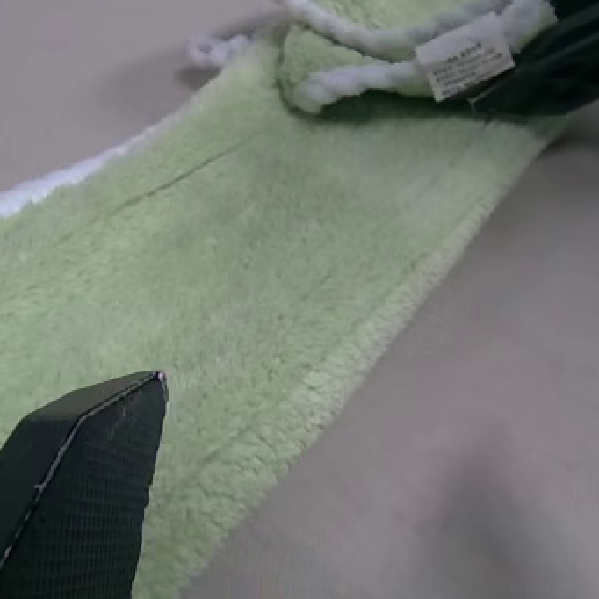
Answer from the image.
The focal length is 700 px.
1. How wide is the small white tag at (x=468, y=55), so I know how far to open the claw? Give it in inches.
0.6 inches
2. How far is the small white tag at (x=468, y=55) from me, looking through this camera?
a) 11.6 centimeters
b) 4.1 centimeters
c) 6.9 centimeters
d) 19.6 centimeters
d)
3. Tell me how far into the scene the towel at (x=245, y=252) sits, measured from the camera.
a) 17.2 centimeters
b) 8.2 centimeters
a)
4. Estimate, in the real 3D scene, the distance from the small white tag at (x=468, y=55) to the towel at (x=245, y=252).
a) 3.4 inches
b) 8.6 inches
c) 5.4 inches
a)
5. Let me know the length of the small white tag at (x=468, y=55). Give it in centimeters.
2.4 centimeters
